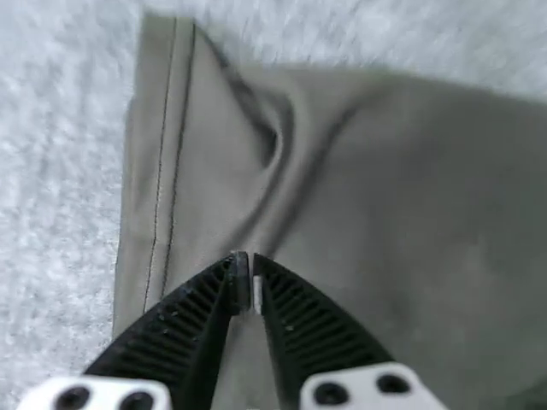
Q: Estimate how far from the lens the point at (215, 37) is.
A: 156 mm.
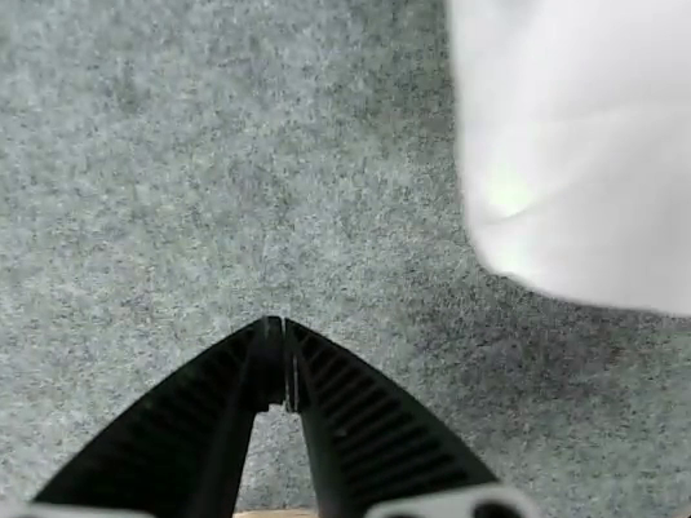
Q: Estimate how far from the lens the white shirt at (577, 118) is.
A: 168 mm.
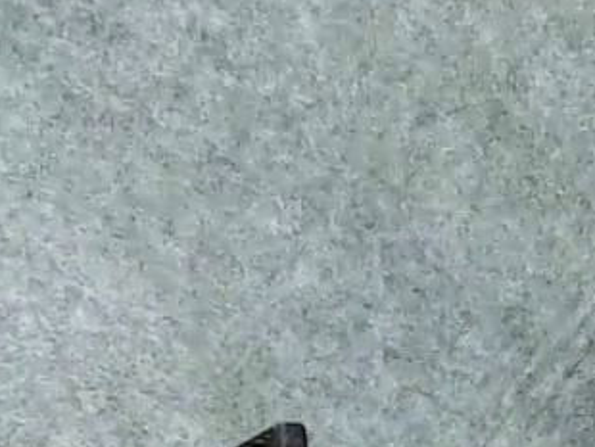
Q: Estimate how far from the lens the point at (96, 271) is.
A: 254 mm.
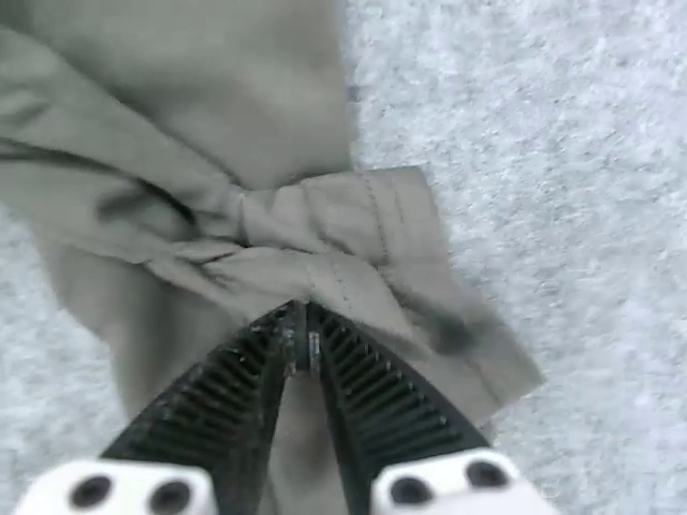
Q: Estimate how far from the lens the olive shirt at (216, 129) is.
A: 129 mm.
